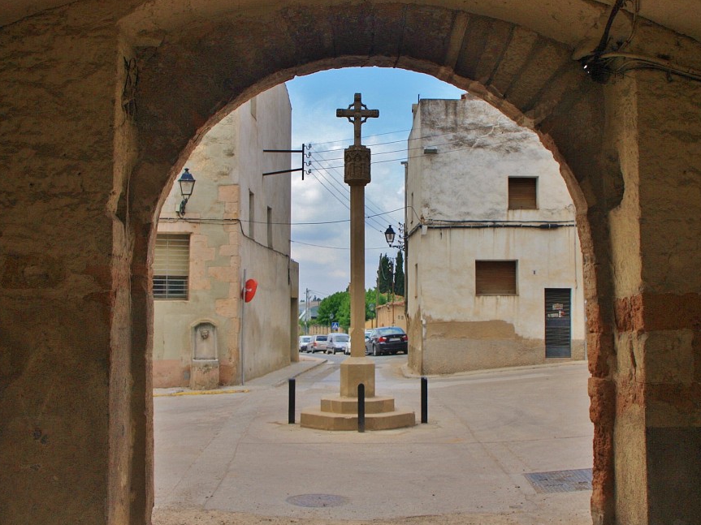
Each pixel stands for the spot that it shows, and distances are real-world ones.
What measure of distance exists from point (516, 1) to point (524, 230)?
15897mm

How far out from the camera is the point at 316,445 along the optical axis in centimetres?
906

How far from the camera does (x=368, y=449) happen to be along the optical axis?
8.80 metres

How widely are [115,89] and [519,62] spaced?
8.07 feet

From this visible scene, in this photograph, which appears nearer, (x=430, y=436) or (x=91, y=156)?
(x=91, y=156)

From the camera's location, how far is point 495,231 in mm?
19793

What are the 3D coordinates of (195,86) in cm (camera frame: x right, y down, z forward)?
(-95, -108, 455)

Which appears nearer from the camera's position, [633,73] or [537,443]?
[633,73]

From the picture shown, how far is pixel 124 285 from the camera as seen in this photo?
428 centimetres

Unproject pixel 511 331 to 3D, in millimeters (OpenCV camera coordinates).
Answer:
(4264, 1830, 19497)

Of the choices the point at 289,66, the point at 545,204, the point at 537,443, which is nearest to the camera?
the point at 289,66

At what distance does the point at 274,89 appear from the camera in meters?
21.6

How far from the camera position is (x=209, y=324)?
15980 mm

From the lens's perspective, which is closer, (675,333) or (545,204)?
(675,333)

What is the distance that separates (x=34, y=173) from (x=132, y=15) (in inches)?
40.4

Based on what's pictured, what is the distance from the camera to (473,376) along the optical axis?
18447 mm

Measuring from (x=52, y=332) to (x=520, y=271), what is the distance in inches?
663

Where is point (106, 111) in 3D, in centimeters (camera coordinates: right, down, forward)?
(-134, -83, 409)

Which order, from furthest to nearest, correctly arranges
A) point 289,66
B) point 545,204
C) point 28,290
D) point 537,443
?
point 545,204
point 537,443
point 289,66
point 28,290

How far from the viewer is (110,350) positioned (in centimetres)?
395

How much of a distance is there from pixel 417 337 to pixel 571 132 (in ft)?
52.6

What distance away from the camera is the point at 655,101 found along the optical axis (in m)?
4.26

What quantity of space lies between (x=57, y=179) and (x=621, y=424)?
11.6 feet
